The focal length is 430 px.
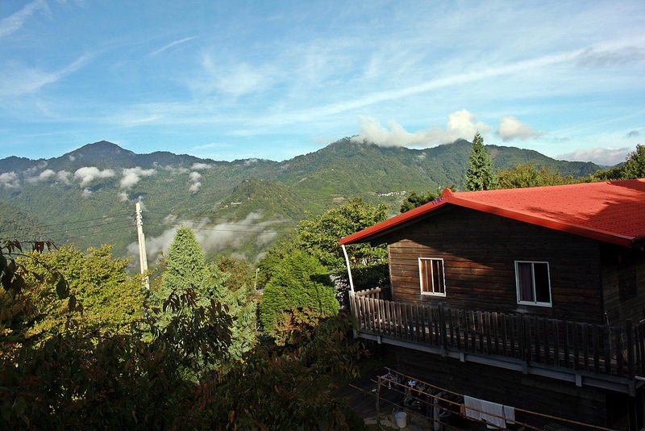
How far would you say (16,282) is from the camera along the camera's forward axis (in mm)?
2801

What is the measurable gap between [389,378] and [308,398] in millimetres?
12420

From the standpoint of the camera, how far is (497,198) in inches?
496

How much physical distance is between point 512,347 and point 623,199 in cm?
698

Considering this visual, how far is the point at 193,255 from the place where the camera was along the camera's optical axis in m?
19.0

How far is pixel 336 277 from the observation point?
2780 centimetres

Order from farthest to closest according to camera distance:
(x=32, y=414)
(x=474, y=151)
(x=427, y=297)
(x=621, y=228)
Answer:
(x=474, y=151) → (x=427, y=297) → (x=621, y=228) → (x=32, y=414)

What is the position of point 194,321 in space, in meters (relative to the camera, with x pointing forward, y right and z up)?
(4.10, -1.21, -1.00)

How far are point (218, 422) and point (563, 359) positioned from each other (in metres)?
8.74

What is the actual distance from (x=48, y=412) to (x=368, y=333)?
11.7 meters

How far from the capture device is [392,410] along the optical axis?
1483 centimetres

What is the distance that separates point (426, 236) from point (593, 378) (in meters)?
5.89

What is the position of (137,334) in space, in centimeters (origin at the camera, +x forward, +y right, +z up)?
(396, -169, -109)

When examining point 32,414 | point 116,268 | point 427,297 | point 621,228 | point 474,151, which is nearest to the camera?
point 32,414

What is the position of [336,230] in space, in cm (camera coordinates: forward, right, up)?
(2850, 93, -98)

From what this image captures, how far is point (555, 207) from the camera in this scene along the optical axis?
11.8 m

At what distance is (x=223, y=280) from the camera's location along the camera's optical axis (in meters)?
20.7

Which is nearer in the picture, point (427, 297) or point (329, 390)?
point (329, 390)

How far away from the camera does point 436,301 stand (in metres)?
13.6

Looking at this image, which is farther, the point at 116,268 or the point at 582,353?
the point at 116,268

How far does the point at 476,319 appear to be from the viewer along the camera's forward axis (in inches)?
451

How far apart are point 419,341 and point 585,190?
8.13 metres
